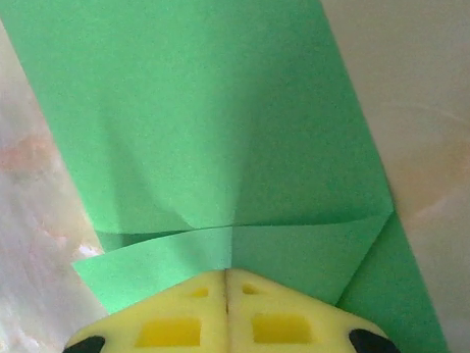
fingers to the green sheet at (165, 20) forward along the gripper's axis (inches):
0.6
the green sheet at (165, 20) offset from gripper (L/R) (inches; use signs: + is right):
-0.5
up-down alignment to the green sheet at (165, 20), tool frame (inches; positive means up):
2.3
